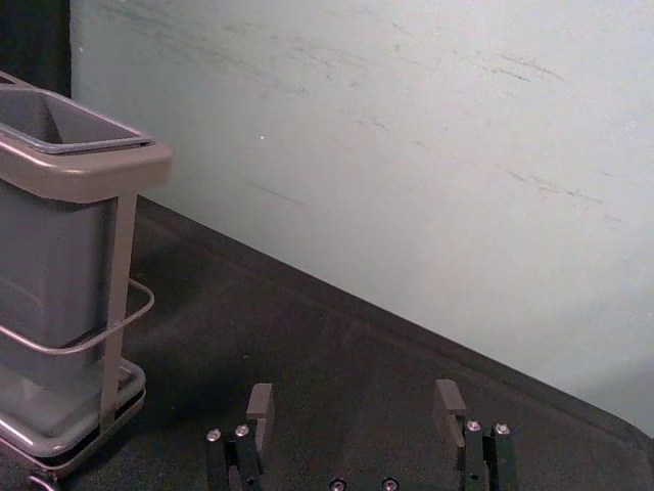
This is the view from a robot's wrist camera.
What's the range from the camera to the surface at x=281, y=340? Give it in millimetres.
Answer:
336 mm
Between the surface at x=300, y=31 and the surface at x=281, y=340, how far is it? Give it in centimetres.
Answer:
51.4 cm
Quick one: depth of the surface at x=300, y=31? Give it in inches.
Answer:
25.0 in
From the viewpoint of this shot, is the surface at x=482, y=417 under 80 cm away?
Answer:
yes
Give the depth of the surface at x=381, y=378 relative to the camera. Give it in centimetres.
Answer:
33.4 cm
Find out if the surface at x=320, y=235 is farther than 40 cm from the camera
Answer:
yes
